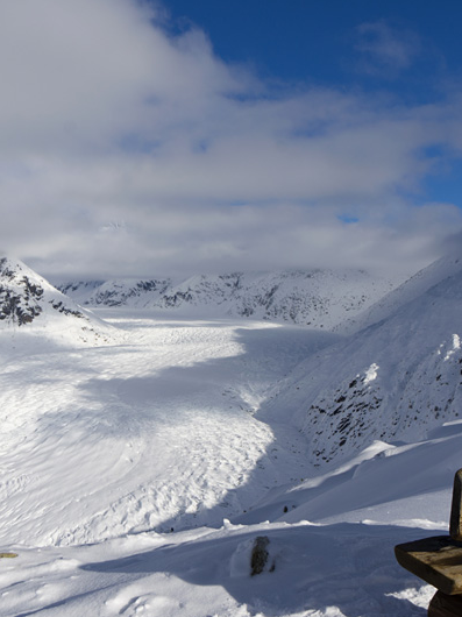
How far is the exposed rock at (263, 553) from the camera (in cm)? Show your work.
Edges: (257, 536), (260, 573)
Physical size ≈ 31.3 cm
Size in the image = sqrt((260 - 257)^2 + (573 - 536)^2) = 37 px
Focal length ≈ 550 px
Depth = focal length * physical size / size in the image = 550 * 31.3 / 37 = 465.3 cm
